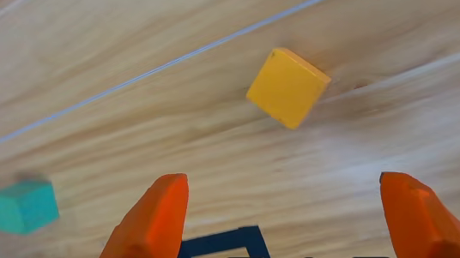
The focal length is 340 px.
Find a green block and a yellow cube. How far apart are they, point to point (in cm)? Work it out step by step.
Green block: at (26, 205), depth ≈ 32.7 cm
Yellow cube: at (287, 87), depth ≈ 21.5 cm
Gap in the image plane ≈ 26.6 cm
Depth gap = 32.7 - 21.5 = 11.2 cm
Distance = sqrt(gap in the image plane^2 + depth gap^2) = sqrt(26.6^2 + 11.2^2) = 28.9 cm
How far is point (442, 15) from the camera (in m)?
0.21
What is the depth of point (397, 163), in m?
0.25
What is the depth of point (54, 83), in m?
0.31
